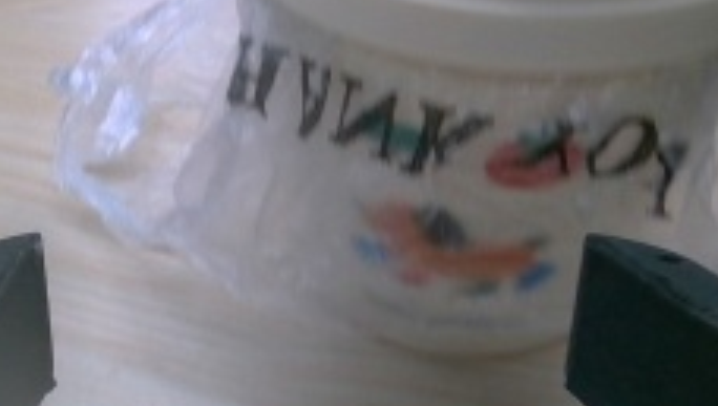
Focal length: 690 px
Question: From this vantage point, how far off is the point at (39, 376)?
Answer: 87 mm.

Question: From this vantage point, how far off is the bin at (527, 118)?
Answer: 149 mm.

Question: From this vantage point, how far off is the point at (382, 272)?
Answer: 201 mm.

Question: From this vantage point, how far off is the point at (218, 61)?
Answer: 313 mm.

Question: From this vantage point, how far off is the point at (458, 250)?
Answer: 187 mm.

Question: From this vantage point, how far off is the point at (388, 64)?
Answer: 149 mm.

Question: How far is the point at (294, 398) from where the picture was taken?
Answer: 222 mm.

